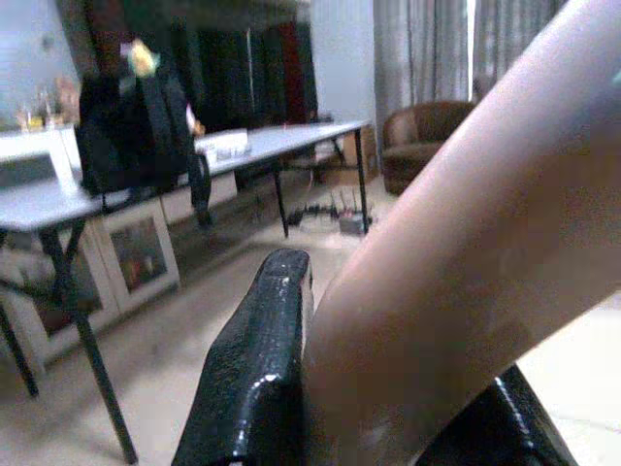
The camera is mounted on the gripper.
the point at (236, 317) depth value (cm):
7.7
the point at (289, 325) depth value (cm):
6.7
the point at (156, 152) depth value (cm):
88.9
